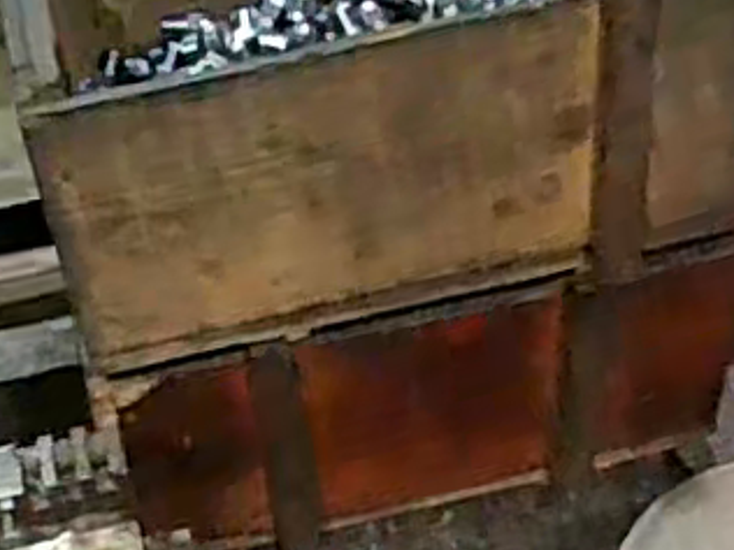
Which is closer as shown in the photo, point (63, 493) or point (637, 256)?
point (63, 493)

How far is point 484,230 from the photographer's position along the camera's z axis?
64.1 centimetres

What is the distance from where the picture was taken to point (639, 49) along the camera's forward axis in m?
0.595

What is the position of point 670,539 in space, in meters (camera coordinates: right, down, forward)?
(0.135, 0.119, 0.588)

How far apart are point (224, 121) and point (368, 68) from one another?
0.066 meters

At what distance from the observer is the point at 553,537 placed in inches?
30.40

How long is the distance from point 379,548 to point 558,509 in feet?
0.358

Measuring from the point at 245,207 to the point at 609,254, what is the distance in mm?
186

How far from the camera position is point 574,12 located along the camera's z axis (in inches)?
22.78

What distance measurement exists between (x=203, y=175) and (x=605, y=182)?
19.5 cm

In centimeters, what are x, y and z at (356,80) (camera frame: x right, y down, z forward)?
(-0.5, -8.3, 56.6)

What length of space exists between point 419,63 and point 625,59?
0.316 feet

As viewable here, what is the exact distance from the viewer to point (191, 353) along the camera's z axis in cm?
63.1

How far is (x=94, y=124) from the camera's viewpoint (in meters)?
0.551

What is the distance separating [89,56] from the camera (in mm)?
759

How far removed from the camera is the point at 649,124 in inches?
24.37

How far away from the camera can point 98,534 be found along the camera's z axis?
57.9cm

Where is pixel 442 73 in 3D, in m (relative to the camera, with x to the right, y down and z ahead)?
(0.032, -0.088, 0.579)

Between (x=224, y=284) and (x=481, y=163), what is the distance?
0.436ft

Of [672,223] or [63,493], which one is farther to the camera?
[672,223]
